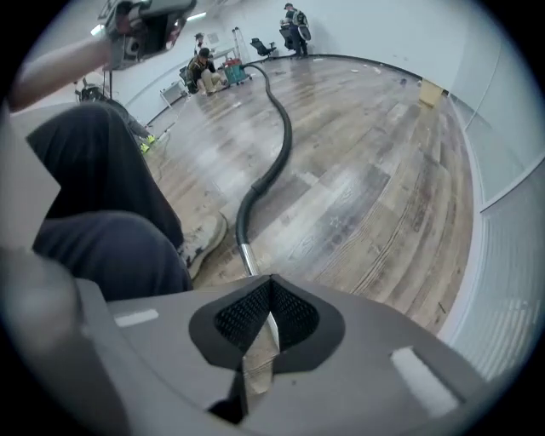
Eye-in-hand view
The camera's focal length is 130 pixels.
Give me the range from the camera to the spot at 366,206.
That's 36 centimeters.
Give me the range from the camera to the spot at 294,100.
That's 78 centimeters.
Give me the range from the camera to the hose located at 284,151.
That's 52 centimeters.
